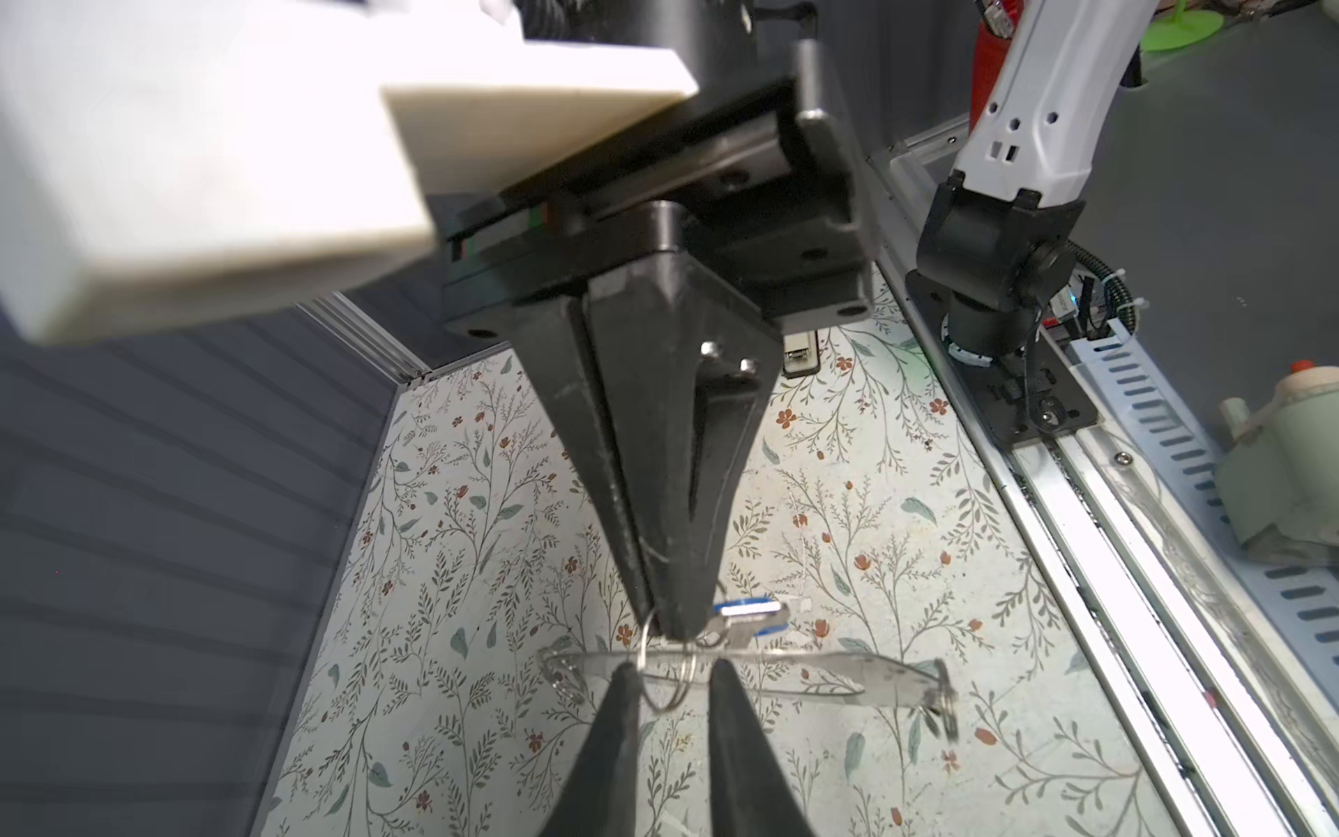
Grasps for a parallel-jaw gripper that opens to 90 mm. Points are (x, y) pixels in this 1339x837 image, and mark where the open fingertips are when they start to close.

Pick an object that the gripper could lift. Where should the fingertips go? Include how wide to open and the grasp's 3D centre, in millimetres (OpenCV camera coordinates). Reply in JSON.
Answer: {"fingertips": [[552, 721], [579, 624]], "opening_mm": 73, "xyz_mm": [-90, 204, 408]}

